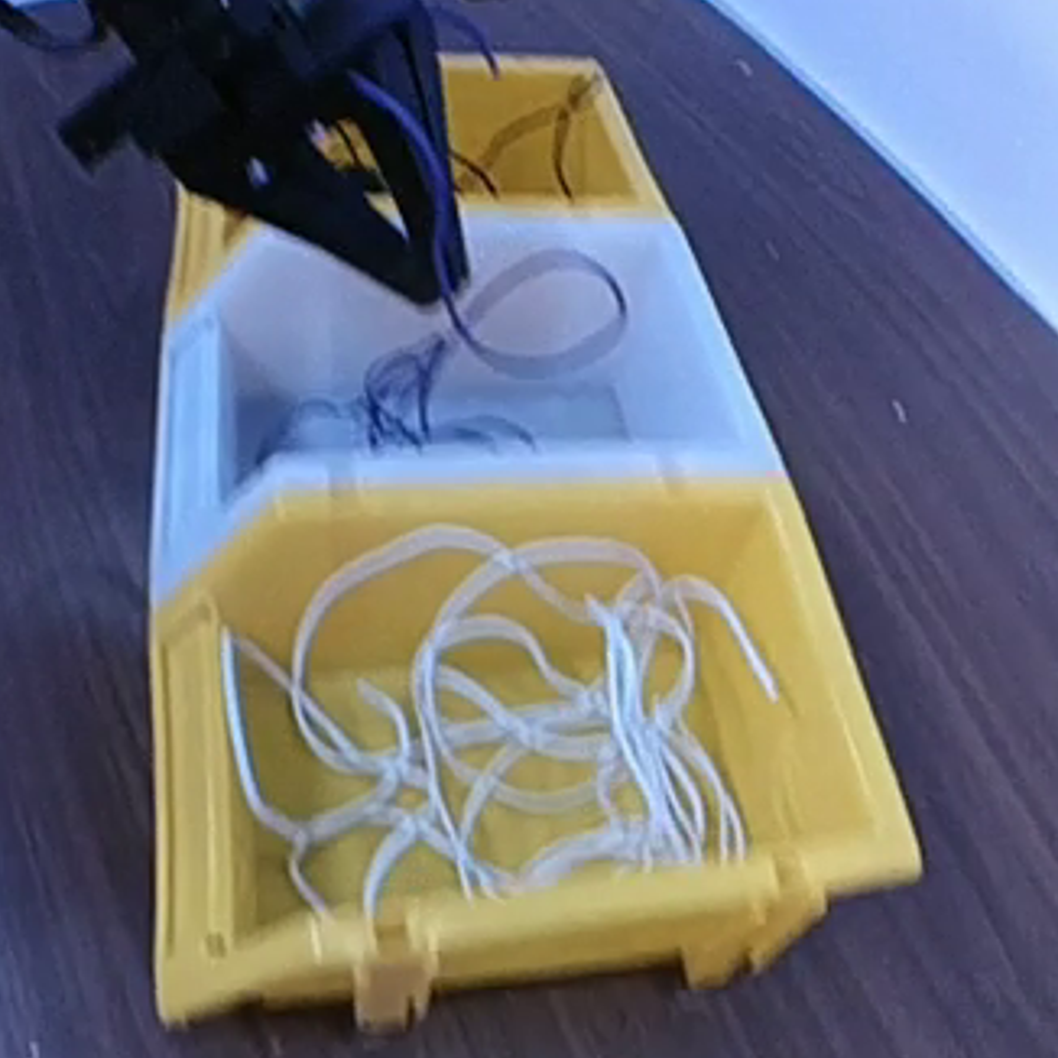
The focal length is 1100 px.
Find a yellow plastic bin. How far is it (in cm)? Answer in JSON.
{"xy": [806, 761], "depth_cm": 27.3}
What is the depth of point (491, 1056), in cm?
28.2
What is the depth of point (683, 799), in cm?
31.8
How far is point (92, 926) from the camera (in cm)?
28.4
